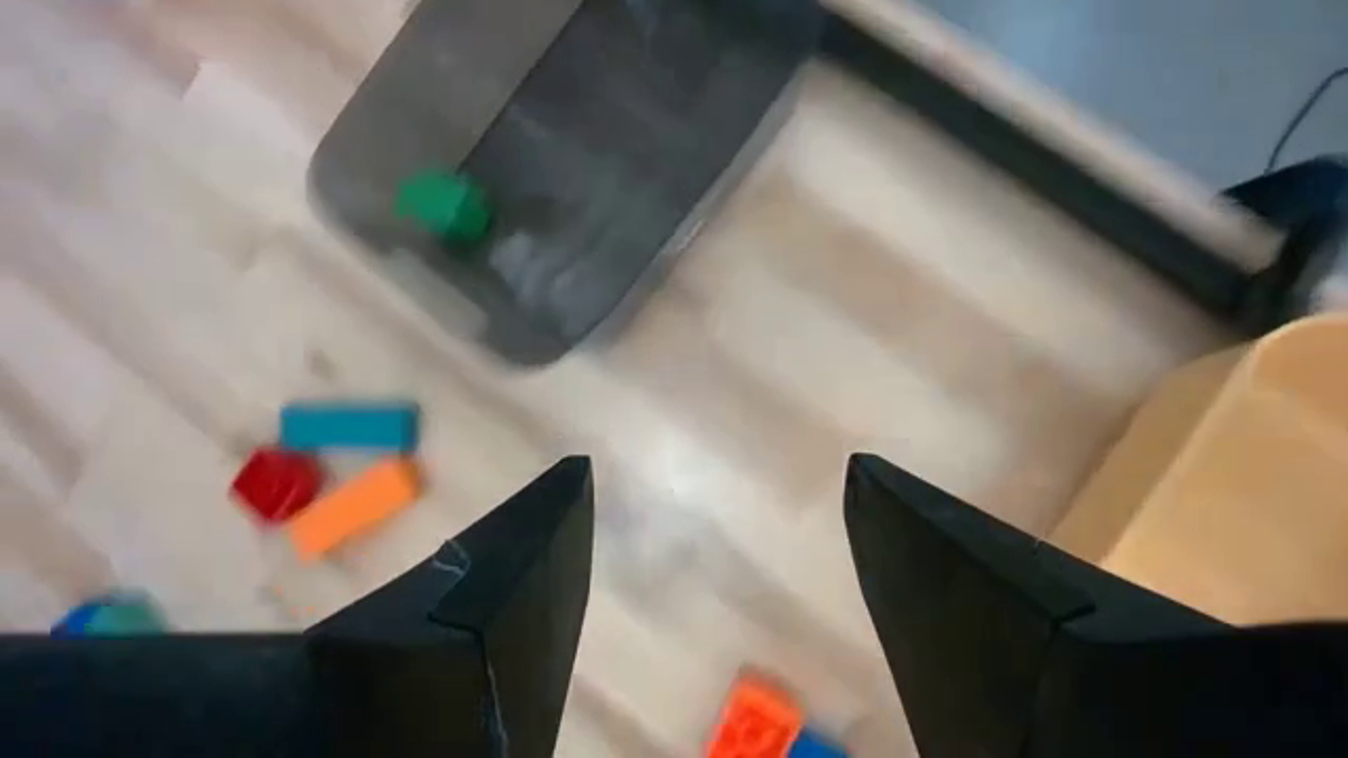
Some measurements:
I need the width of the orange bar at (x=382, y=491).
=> Something like 2.6 cm.
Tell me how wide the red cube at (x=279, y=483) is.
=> It measures about 3.7 cm.
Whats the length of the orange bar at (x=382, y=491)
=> It comes to about 7.6 cm.
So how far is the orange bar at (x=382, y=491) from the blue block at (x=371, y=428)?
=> Somewhere around 3.3 cm.
